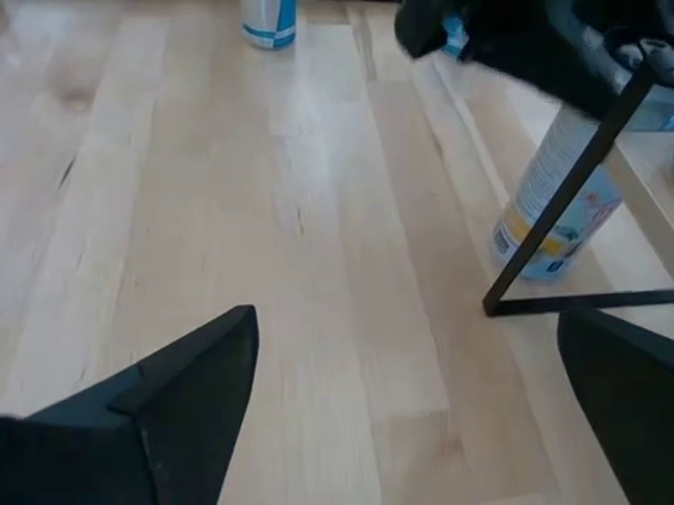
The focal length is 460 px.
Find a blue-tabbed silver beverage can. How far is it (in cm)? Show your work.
Pixel: (280, 21)
Edges: (243, 24), (295, 24)
Apparent size = 295 - 243 = 52 px
Real size ≈ 4.9 cm
Depth = focal length · real size / apparent size = 460 · 4.9 / 52 = 43.3 cm
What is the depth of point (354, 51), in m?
0.470
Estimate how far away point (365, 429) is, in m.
0.242
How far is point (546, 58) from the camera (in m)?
0.212
